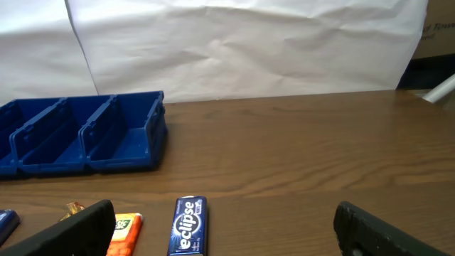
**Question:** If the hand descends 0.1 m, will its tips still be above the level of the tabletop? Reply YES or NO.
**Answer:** YES

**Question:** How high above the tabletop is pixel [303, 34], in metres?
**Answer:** 0.158 m

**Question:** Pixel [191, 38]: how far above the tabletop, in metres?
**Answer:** 0.163 m

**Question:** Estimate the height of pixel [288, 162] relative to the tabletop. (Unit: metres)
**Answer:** 0.000 m

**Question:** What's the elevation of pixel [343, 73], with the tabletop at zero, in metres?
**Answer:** 0.055 m

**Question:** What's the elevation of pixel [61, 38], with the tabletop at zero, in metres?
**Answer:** 0.179 m

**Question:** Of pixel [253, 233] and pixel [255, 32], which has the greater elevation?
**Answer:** pixel [255, 32]

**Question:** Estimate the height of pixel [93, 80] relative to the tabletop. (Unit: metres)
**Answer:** 0.075 m

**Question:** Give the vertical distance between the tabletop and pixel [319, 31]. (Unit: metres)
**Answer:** 0.164 m

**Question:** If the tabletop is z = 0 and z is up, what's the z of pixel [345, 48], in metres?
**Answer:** 0.119 m

